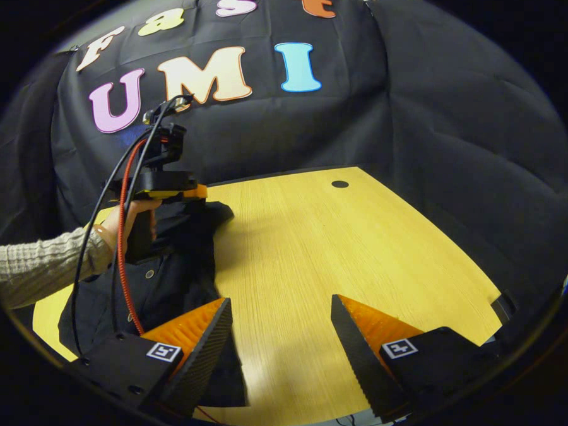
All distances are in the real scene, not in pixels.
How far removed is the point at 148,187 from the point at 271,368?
0.901 ft

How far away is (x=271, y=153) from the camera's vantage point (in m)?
0.802

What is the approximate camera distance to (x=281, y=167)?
844 millimetres

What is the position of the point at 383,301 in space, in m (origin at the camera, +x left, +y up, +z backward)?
(-0.146, -0.142, -0.250)

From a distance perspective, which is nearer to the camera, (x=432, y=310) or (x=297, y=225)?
(x=432, y=310)

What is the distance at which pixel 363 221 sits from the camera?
427mm

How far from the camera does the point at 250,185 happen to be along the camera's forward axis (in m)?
0.662

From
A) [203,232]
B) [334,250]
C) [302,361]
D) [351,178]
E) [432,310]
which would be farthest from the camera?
[351,178]

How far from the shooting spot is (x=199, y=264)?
1.088ft

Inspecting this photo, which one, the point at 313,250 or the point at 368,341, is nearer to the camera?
the point at 368,341

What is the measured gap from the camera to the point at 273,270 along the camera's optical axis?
0.322 metres

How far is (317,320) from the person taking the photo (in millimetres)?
232

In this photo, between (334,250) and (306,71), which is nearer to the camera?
(334,250)

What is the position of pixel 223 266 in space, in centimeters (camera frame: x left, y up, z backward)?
(10.4, -10.4, -33.8)

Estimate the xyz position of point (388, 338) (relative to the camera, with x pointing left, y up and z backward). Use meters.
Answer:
(-0.054, -0.071, -0.077)

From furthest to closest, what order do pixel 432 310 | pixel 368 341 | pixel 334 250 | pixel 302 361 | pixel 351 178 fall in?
1. pixel 351 178
2. pixel 334 250
3. pixel 432 310
4. pixel 302 361
5. pixel 368 341

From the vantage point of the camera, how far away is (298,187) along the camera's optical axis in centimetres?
60.6

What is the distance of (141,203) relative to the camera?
0.705 feet

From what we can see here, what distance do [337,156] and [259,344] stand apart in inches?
33.67

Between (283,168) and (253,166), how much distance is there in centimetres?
12.6

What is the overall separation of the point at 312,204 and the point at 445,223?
635 mm

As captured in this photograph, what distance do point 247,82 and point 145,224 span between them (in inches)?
27.82

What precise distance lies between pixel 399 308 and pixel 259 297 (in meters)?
0.208
